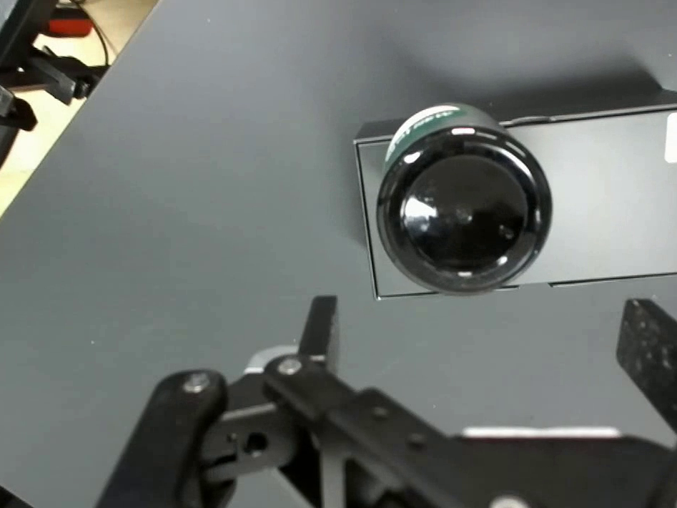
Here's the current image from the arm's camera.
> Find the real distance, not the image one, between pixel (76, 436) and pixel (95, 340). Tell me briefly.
Roughly 4.4 inches.
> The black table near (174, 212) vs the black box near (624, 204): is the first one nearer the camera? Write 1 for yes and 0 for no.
0
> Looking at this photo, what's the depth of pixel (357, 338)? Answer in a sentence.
It's about 17.1 inches away.
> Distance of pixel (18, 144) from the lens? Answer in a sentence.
It's 49.7 inches away.
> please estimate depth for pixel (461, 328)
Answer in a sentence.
That's 16.4 inches.
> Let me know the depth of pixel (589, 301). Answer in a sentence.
I'd estimate 15.5 inches.
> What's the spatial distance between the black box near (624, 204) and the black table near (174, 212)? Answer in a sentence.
The distance is about 12.4 inches.
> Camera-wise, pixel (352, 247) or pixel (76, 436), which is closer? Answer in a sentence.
Pretty sure it's pixel (352, 247).
